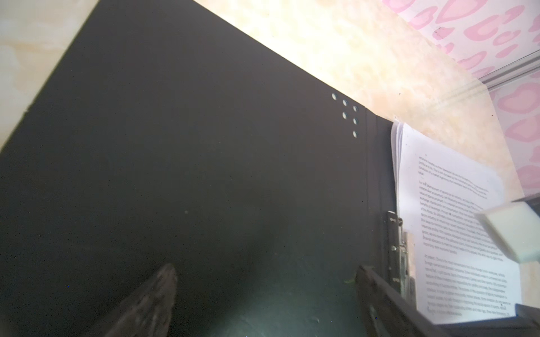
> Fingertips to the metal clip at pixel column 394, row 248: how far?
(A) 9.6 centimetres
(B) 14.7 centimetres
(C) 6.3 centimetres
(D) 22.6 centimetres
(B)
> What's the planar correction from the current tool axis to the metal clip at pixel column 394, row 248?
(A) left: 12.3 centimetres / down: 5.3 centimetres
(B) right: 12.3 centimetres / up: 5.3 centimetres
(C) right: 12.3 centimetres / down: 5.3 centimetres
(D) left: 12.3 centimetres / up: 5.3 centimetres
(C)
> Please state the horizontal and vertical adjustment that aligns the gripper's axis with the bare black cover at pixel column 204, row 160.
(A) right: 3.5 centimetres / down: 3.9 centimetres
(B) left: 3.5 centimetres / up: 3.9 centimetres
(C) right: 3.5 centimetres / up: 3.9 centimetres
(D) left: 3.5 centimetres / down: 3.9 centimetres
(B)
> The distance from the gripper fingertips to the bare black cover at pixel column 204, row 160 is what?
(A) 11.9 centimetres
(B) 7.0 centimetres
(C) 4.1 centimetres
(B)
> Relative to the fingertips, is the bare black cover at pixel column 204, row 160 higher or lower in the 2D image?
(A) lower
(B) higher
(B)
